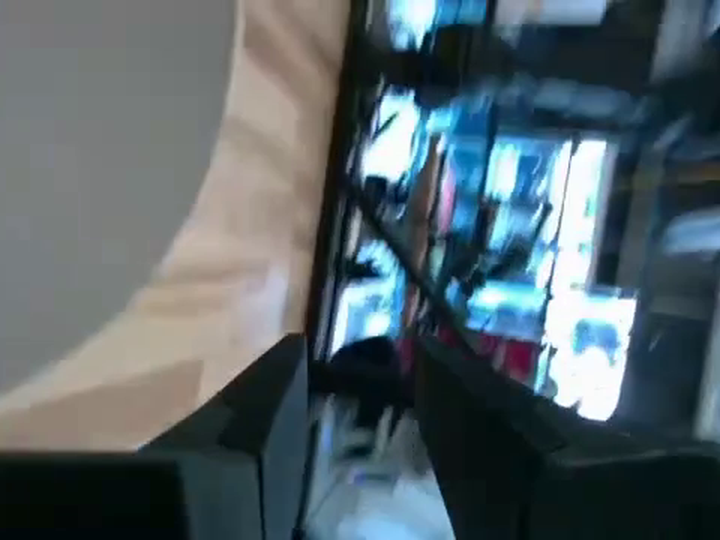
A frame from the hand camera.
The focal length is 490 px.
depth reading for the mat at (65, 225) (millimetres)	212
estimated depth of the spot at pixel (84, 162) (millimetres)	217
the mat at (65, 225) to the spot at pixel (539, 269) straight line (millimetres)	3080
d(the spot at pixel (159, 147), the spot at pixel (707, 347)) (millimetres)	3796
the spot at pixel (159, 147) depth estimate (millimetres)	267
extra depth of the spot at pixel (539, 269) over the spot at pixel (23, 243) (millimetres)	2850
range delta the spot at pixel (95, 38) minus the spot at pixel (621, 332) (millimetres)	-2982
